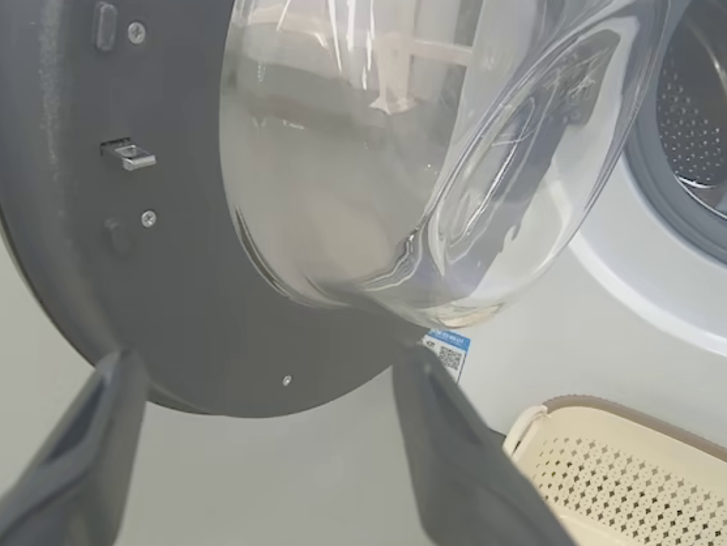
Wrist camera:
### More than 0.1 metres between the camera and pixel x=128, y=161?
yes

### More than 0.1 metres between the camera and pixel x=260, y=216?
yes

### More than 1 metre between the camera and pixel x=662, y=498?
no

### More than 0.4 metres between the camera and pixel x=283, y=443?
yes

### More than 1.1 metres between the camera and pixel x=671, y=357?
no

### More than 0.53 metres between the camera and pixel x=183, y=225?
no

### What depth does the camera see pixel x=11, y=299 at? In m, please.
0.837

### distance from pixel x=662, y=498 to pixel x=183, y=225? In m, please.
0.566

